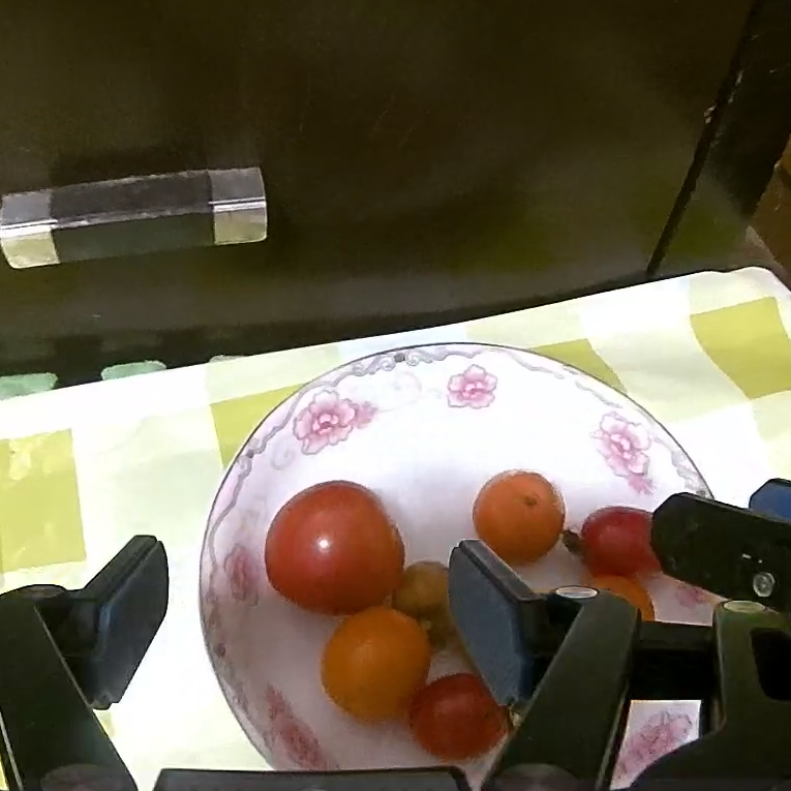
Turn the picture a full 360 degrees. Is the metal handle now to the left or right of the small round orange at pixel 375,661?
left
Excluding the object nearer the right edge of the view, which one remains, the metal handle or the small round orange at pixel 375,661?
the metal handle
